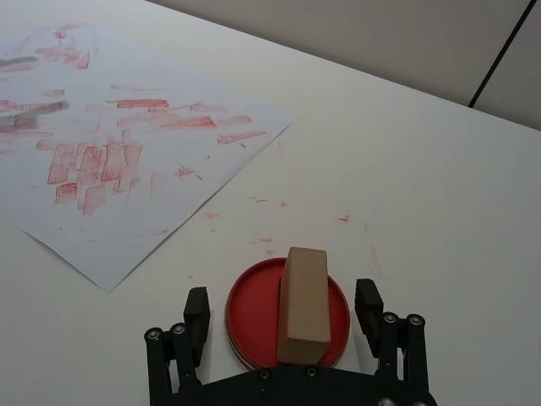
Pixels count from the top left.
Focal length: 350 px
- How far off is the paper at <121, 151> from the stamp at <305, 303>? (in cm)
- Approximately 18.7 cm.
- Find the distance between the stamp at <305, 303> and the camera. (in cm)
- Approximately 14.9 cm.
- Hey, which is nearer the camera, pixel <232, 345> or the paper at <121, 151>?
- Pixel <232, 345>.
